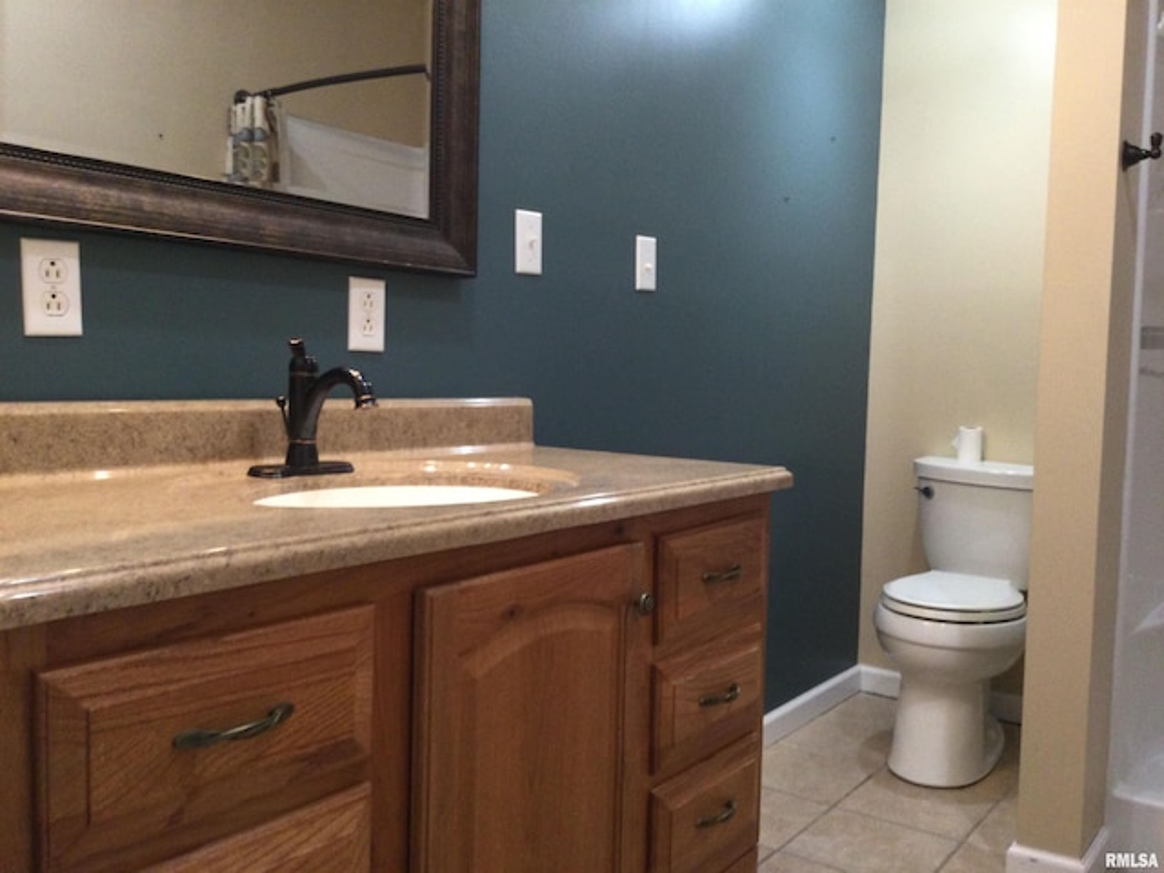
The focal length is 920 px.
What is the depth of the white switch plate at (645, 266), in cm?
205.7
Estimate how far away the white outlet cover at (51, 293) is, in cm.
115.5
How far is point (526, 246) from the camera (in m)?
1.77
